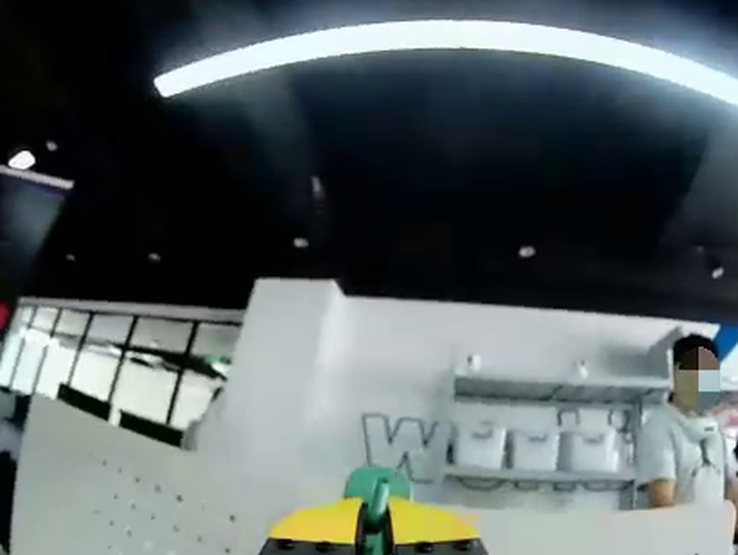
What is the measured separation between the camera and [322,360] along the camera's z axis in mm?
2825

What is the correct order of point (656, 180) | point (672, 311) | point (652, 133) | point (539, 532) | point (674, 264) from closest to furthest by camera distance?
1. point (539, 532)
2. point (652, 133)
3. point (656, 180)
4. point (674, 264)
5. point (672, 311)

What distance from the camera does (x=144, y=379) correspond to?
3848 millimetres

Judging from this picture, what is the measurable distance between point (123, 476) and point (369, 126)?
71.37 inches

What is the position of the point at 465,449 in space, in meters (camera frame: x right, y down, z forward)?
(0.545, 0.952, 1.917)

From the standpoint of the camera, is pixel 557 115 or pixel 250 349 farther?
pixel 250 349

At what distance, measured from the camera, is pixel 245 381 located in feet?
9.145

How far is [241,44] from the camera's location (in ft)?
4.430

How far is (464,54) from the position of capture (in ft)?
4.431

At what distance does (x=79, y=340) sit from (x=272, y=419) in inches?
152.17

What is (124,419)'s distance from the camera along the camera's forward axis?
3.365 metres

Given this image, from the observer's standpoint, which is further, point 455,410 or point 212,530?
point 455,410

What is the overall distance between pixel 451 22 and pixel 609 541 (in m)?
1.514

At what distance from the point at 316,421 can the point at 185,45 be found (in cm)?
261.6

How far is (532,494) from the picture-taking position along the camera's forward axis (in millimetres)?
1967

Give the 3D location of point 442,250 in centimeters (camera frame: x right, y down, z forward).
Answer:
(48.8, -18.4, 250.1)

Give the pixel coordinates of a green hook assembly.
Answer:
(372, 491)

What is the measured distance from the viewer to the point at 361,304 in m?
3.215
